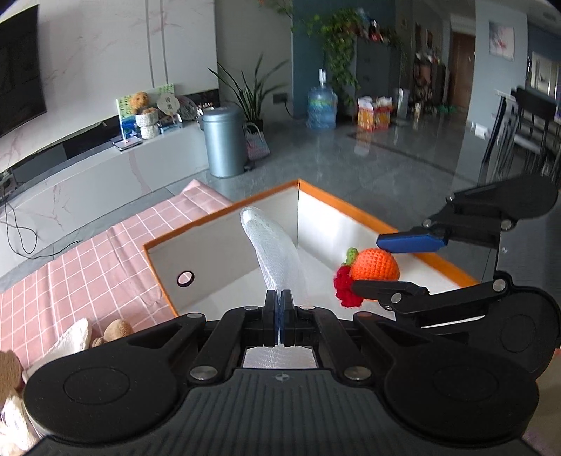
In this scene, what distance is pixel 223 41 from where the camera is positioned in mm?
1426

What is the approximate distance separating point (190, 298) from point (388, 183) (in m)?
1.409

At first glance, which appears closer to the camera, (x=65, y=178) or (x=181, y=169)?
(x=65, y=178)

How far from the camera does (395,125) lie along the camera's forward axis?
8.212 feet

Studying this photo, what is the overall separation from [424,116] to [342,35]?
6.486ft

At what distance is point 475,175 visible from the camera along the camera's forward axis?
5.285 ft

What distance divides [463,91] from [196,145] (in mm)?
5011

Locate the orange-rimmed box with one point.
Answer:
(358,210)

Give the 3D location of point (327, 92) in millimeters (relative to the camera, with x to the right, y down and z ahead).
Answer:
(395, -1236, 2028)

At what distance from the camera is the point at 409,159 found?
1736 mm

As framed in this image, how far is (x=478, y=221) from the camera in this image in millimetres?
120

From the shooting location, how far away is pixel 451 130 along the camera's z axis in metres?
2.639

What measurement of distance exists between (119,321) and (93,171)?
127.0cm

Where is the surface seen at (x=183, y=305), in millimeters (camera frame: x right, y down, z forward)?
(-112, 82, 278)

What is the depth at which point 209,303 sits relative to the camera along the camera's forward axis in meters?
0.291

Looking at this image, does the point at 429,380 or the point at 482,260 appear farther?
the point at 482,260

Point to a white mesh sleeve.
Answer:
[272, 246]

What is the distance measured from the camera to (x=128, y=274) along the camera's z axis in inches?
13.12

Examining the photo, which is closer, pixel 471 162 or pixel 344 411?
pixel 344 411
